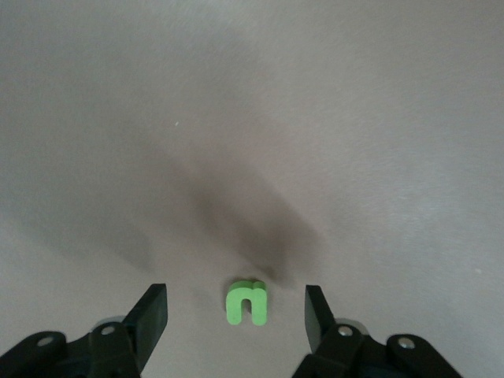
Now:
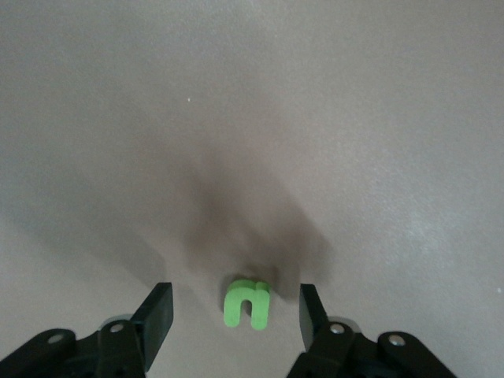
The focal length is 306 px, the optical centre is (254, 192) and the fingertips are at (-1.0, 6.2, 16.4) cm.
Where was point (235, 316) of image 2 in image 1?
[237, 315]
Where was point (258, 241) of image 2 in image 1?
[253, 243]
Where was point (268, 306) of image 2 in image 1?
[266, 303]
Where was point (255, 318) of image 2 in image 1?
[255, 315]
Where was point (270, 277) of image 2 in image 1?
[266, 276]
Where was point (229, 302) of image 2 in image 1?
[230, 302]
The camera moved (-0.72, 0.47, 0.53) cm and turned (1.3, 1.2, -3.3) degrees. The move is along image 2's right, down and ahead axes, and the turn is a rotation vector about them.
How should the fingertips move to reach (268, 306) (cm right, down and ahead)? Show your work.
Match in image 1: (266, 303)
Lens distortion: small
With the camera's turn undone = (266, 303) rotated by (-1.3, -1.2, 3.3) degrees = (253, 311)
Disparity in x = 253 − 268 = -15 px
Pixels from centre = 253 − 254 = -1 px
Depth = (focal length × move right − pixels from centre × move ahead) / disparity = (306 × (-0.72) − (-1) × 0.53) / (-15) = (-220.32 − (-0.53)) / (-15) = -219.79 / (-15) = 14.7 cm
Right of the camera = (x − centre x) × depth / focal length = (268 − 254) × 14.7 / 306 = 0.7 cm
Down from the camera = (y − centre y) × depth / focal length = (306 − 192) × 14.7 / 306 = 5.5 cm
Offset = (right, down, depth) − fingertips = (0.7, 5.5, 14.7) − (-1.0, 6.2, 16.4) = (1.7, -0.7, -1.7) cm
Would closing now pinch that exact spot? yes
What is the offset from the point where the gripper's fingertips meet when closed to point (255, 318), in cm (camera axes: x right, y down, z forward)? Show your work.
Match in image 1: (255, 315)
Lens distortion: small
With the camera's turn undone = (255, 315) rotated by (-1.3, -1.2, 3.3) degrees = (241, 323)
Disparity in x = 241 − 255 = -14 px
Pixels from centre = 241 − 254 = -13 px
Depth = (focal length × move right − pixels from centre × move ahead) / disparity = (306 × (-0.72) − (-13) × 0.53) / (-14) = (-220.32 − (-6.89)) / (-14) = -213.43 / (-14) = 15.2 cm
Right of the camera = (x − centre x) × depth / focal length = (255 − 254) × 15.2 / 306 = 0.0 cm
Down from the camera = (y − centre y) × depth / focal length = (318 − 192) × 15.2 / 306 = 6.3 cm
Offset = (right, down, depth) − fingertips = (0.0, 6.3, 15.2) − (-1.0, 6.2, 16.4) = (1.0, 0.1, -1.2) cm
Would closing now pinch that exact spot? yes
